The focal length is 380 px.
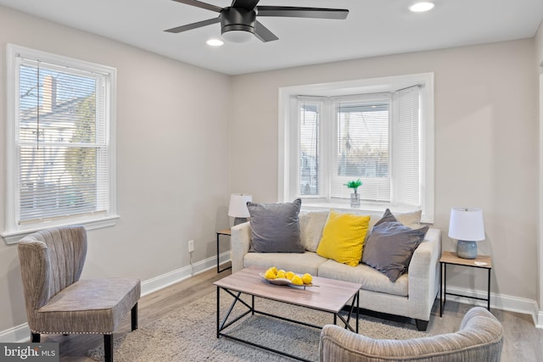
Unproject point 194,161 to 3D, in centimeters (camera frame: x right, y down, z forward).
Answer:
(-94, -24, 460)

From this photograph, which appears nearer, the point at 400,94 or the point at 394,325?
the point at 394,325

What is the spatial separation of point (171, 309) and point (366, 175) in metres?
2.74

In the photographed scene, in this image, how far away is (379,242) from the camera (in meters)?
3.40

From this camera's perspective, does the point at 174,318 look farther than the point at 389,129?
No

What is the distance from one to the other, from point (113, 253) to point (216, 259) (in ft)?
5.32

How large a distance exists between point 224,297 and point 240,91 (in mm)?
2724

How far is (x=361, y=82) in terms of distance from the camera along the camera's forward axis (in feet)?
14.0

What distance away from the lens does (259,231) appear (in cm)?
397

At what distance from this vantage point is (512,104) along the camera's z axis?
3541 mm

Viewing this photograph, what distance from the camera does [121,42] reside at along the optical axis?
3654 millimetres

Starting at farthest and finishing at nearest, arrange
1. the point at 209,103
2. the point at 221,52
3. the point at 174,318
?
the point at 209,103, the point at 221,52, the point at 174,318

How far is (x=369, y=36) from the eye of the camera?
3.44 metres

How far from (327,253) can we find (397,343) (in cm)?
258

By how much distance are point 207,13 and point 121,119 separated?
1410 millimetres

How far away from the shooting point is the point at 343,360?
46.1 inches

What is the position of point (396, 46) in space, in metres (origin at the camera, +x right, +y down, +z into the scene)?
(1.25, -1.35, 3.75)

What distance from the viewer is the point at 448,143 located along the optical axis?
382cm

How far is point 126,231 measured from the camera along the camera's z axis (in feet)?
12.4

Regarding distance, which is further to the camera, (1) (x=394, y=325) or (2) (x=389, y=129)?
(2) (x=389, y=129)

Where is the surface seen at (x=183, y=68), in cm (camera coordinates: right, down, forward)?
(-103, -132, 440)

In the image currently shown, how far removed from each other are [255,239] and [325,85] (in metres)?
2.02

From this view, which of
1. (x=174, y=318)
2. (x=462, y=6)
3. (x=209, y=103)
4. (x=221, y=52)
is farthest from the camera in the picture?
(x=209, y=103)
